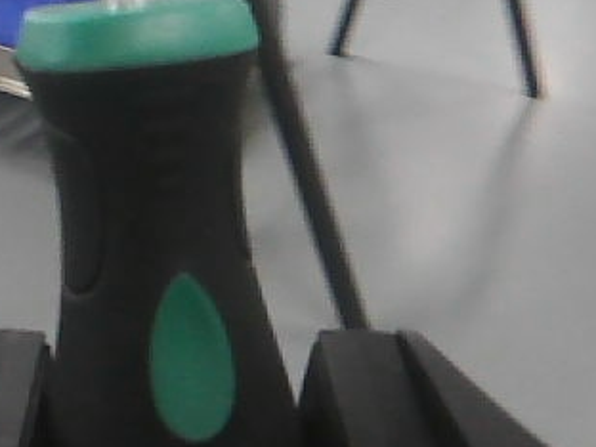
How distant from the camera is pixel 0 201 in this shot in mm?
2048

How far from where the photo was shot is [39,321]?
67.86 inches

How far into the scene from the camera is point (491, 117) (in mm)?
2336

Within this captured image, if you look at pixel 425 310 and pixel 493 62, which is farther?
pixel 493 62

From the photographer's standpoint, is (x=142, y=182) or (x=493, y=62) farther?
(x=493, y=62)

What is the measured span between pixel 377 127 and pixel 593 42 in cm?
76.2

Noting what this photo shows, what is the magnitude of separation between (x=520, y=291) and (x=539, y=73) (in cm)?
80.5

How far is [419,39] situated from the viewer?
2703 millimetres

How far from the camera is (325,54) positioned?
2628 millimetres

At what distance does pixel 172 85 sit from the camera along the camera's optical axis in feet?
0.320

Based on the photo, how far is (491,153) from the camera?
2198mm

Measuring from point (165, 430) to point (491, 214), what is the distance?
1.946 metres

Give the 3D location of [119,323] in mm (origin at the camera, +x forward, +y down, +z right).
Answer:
(102, 11, -19)

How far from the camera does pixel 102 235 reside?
0.335 ft

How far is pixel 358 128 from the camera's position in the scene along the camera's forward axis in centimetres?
228.6

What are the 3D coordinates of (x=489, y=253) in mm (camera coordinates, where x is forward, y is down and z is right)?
(1898, 55, 366)

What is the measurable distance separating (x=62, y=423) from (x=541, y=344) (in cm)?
165.9

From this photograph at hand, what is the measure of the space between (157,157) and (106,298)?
0.054ft

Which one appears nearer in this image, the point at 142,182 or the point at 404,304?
the point at 142,182

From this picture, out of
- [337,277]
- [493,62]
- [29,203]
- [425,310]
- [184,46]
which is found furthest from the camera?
[493,62]

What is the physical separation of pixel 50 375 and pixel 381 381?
0.036 m

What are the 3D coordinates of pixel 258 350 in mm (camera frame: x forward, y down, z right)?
(108, 14, -4)

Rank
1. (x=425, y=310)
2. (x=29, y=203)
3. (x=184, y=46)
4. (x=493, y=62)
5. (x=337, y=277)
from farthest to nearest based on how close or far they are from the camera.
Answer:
(x=493, y=62) → (x=29, y=203) → (x=425, y=310) → (x=337, y=277) → (x=184, y=46)
